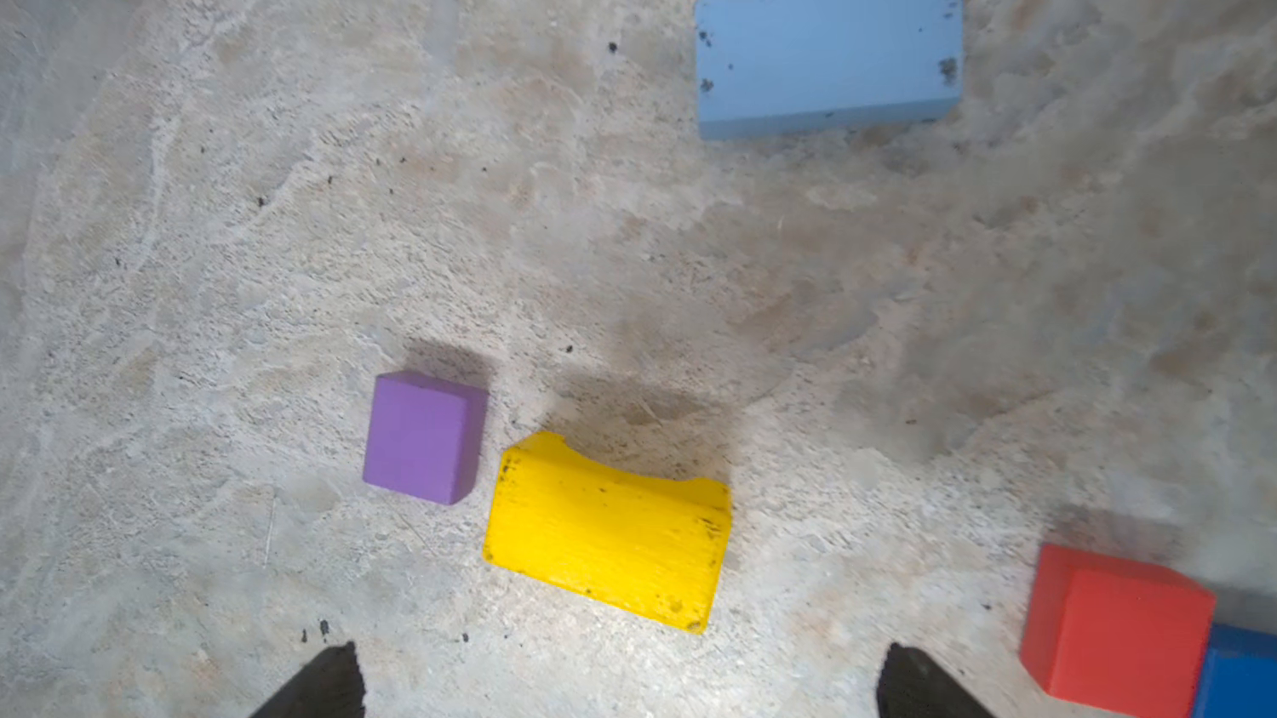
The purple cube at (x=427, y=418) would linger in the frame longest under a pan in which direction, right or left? Left
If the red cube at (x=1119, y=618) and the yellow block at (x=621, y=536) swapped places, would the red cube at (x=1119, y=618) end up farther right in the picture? No
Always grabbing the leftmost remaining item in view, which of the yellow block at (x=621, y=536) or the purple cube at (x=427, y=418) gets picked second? The yellow block
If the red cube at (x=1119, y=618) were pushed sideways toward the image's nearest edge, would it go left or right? Right
